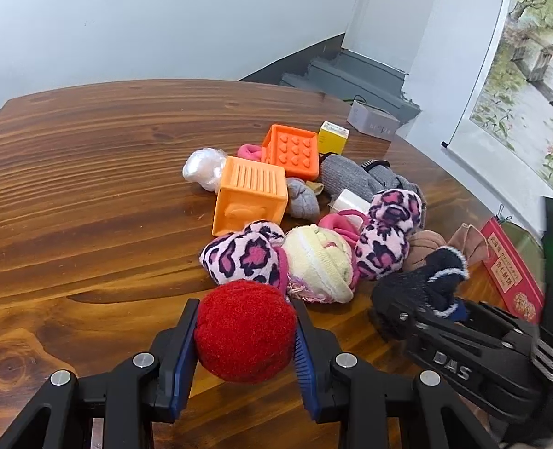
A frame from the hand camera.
Prompt: Distance of the ball located at (244, 332) from the lens in mm? A rough figure will do.
Response: 91 mm or so.

Prompt: what is distance between the point at (303, 38) and the ball located at (244, 332)
Use mm. A rough figure will do.
Response: Somewhere around 2237 mm.

Prompt: Tell me how far into the scene the point at (163, 349) sits, measured from the camera. Use mm. A rough figure will do.
Response: Looks like 80 mm.

Prompt: how much farther is the point at (400, 321) compared to the point at (183, 355)
Use mm. A rough figure will do.
Response: Just about 100 mm.

Prompt: Compare the depth of the point at (447, 291) and the point at (246, 372). Which is farther?
Response: The point at (447, 291), by depth.

Prompt: Find the depth of the point at (303, 38). Use mm. A rough figure will do.
Response: Maybe 1796 mm.

Prompt: Range to the point at (281, 11) in mm? A rough figure will do.
Response: About 1563 mm from the camera.

